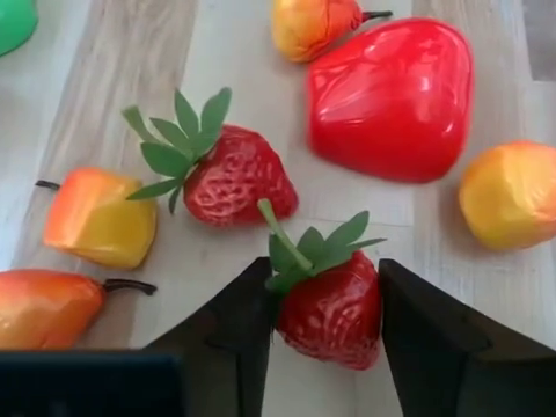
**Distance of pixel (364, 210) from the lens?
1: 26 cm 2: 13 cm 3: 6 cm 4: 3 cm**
2

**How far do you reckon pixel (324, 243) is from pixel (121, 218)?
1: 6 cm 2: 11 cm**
1

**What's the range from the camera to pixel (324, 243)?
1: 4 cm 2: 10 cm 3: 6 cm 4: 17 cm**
2

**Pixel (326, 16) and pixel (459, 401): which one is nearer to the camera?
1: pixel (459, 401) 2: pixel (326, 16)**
1

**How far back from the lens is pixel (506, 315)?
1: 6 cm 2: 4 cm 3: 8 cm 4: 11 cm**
4

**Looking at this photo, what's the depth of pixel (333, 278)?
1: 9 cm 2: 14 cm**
1

